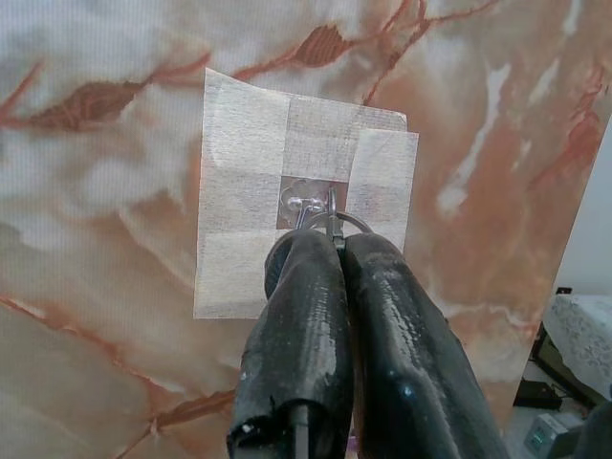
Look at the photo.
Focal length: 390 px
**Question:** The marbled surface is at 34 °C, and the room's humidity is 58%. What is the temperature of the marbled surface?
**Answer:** The marbled surface is at 34 °C.

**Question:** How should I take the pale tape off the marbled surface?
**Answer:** Lift a corner and peel it back slowly so the surface underneath isn't damaged.

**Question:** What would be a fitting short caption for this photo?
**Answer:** Black gripper over taped marbled surface

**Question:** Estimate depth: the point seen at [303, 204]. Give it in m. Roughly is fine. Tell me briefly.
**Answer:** Roughly 0.18 m from the viewpoint.

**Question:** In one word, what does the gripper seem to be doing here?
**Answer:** Grasping

